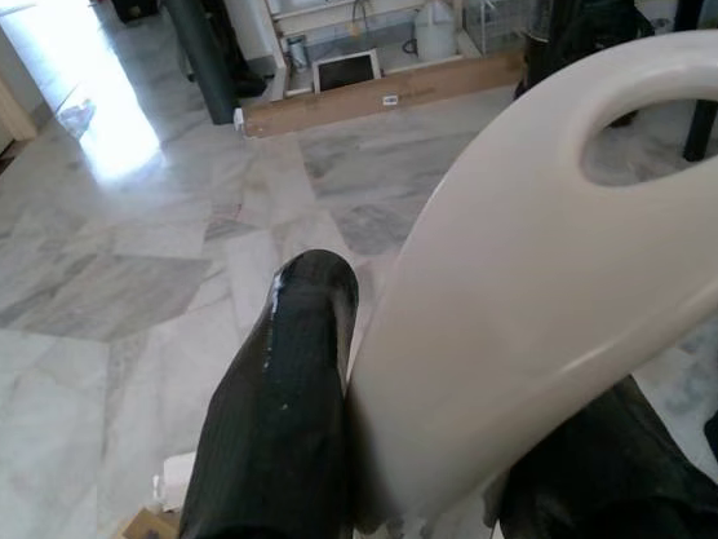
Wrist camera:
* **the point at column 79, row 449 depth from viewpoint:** 96 cm
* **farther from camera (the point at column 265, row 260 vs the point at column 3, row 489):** The point at column 265, row 260
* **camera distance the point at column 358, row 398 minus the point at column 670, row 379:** -79 cm
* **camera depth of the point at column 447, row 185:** 8 cm
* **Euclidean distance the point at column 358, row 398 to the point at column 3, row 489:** 114 cm
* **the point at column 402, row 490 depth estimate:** 6 cm
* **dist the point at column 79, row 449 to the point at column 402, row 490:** 109 cm
